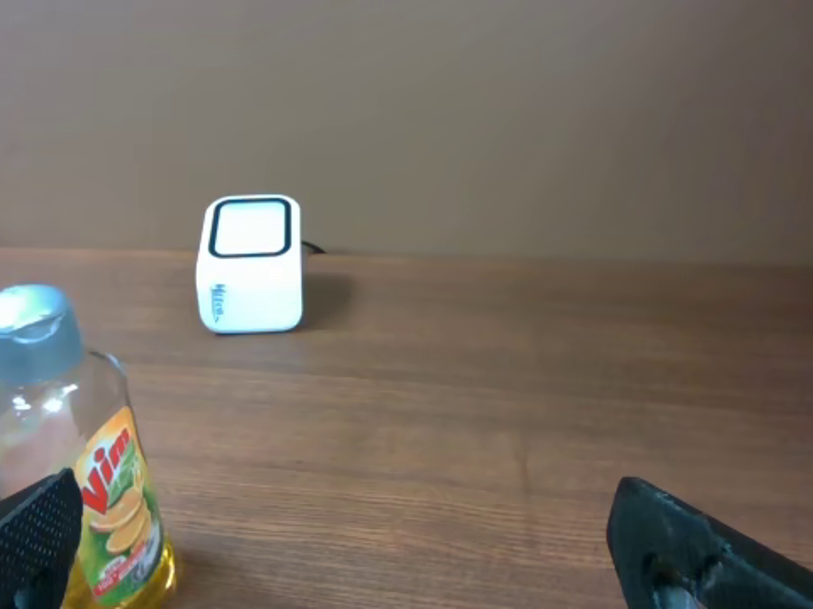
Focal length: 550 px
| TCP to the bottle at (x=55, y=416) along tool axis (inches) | 4 |
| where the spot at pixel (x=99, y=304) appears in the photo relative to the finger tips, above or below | above |
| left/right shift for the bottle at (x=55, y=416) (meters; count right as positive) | -0.10 |
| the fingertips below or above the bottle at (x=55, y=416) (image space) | below |
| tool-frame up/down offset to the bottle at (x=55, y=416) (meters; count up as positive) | -0.05 |
